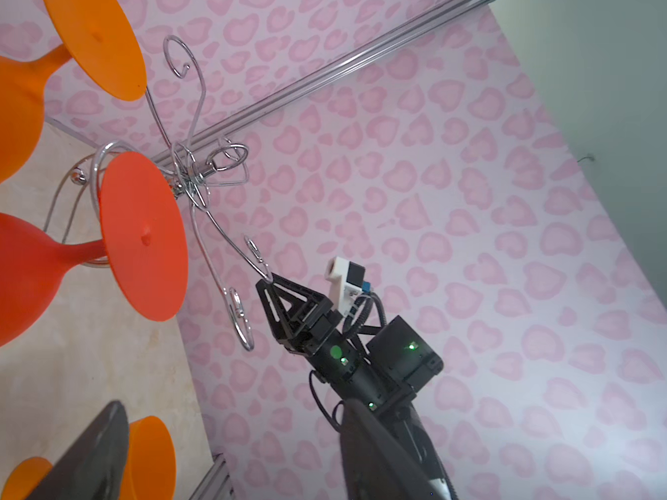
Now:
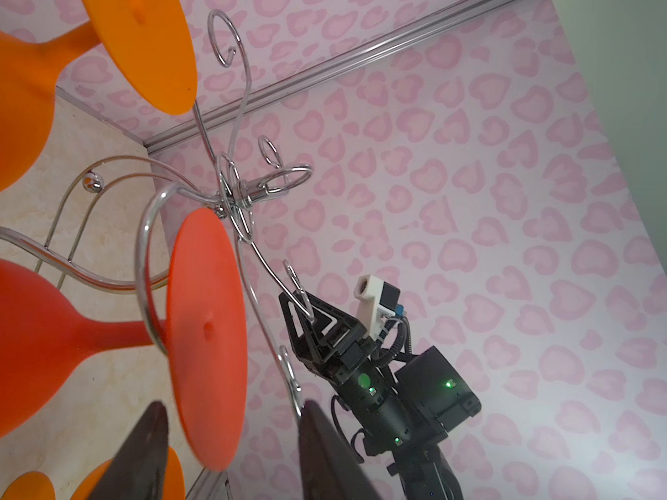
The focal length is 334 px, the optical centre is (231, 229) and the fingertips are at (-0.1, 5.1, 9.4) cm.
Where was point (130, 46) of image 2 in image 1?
[93, 57]
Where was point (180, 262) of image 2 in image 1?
[114, 185]
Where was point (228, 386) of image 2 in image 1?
[168, 279]
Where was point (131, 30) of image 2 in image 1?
[92, 46]
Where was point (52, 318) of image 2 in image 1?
[35, 244]
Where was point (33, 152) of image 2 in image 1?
[31, 141]
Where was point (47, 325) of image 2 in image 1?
[32, 250]
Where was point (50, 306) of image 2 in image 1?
[39, 236]
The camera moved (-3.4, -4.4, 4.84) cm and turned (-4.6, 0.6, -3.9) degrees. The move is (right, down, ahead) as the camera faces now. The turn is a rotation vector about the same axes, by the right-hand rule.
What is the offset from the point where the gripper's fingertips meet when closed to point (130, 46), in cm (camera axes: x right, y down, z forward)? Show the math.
Match in image 1: (93, 57)
Lens distortion: small, but non-square pixels can throw off triangulation
Depth ~ 11.4 cm
Right of the camera ~ -3.4 cm
Down from the camera ~ -5.9 cm
Offset = (right, down, depth) - fingertips = (-3.4, -5.9, 11.4) - (-0.1, 5.1, 9.4) = (-3.3, -11.0, 2.0) cm
Would closing now pinch that exact spot? no
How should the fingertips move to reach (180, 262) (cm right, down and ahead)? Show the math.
Match in image 1: (114, 185)
Lens distortion: small
Corrected for the turn = (114, 185) rotated by (4.6, -0.6, 3.9) degrees = (113, 149)
Disparity in y = 149 - 262 = -113 px
Pixels from centre = 149 - 229 = -80 px
Depth = (focal length * move down - pixels from centre * move ahead) / disparity = (334 * (-4.4) - (-80) * 4.84) / (-113) = (-1469.6 - (-387.2)) / (-113) = -1082.4 / (-113) = 9.6 cm
Right of the camera = (x - centre x) * depth / focal length = (180 - 231) * 9.6 / 334 = -1.5 cm
Down from the camera = (y - centre y) * depth / focal length = (262 - 229) * 9.6 / 334 = 0.9 cm
Offset = (right, down, depth) - fingertips = (-1.5, 0.9, 9.6) - (-0.1, 5.1, 9.4) = (-1.4, -4.2, 0.2) cm
Would closing now pinch that exact spot? no
